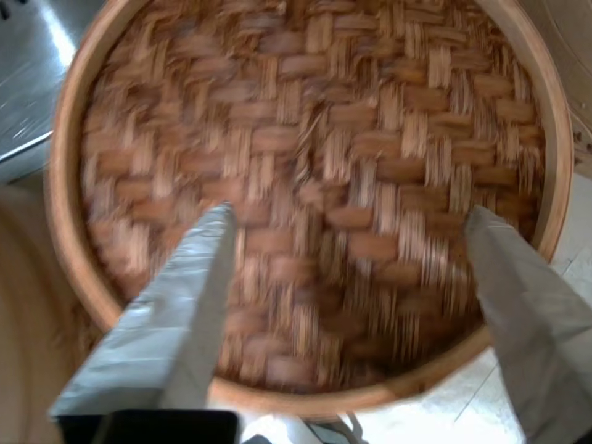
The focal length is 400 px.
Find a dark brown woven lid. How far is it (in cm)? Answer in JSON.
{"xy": [337, 113], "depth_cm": 20.8}
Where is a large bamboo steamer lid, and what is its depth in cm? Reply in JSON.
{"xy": [101, 253], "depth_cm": 21.4}
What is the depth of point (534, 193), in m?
0.210
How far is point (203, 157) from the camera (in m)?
0.211
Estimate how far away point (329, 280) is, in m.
0.201
